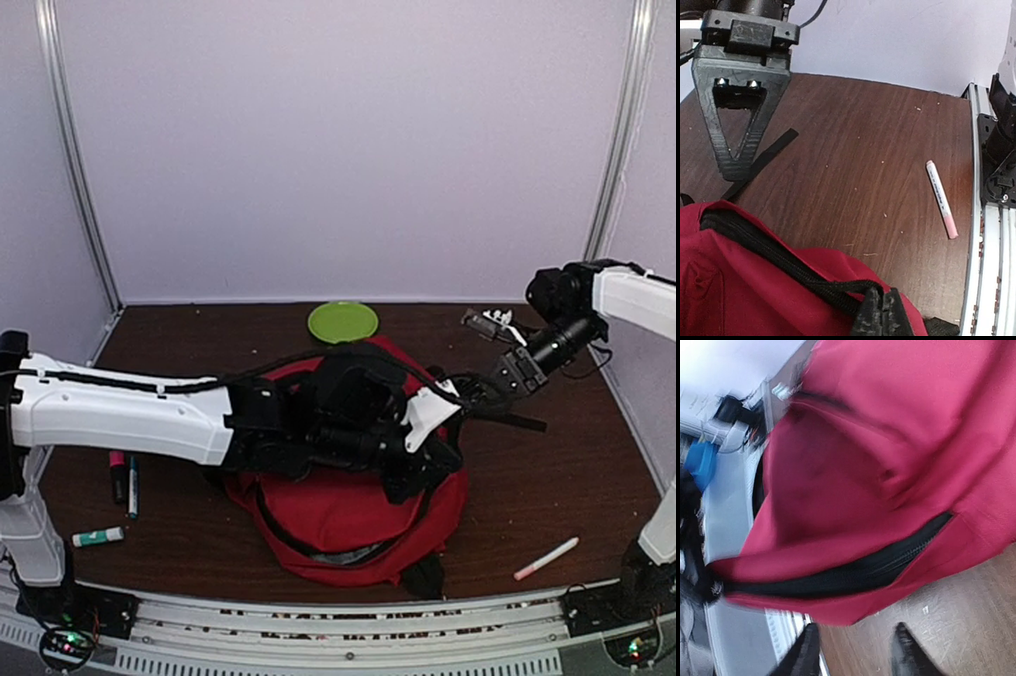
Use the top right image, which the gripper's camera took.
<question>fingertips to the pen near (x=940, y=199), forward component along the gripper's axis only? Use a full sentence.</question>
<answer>The fingertips would draw even with the pen near (x=940, y=199) after a forward move of 218 mm.</answer>
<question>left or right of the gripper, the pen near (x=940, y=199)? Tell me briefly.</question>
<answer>The pen near (x=940, y=199) is positioned to the gripper's right.</answer>
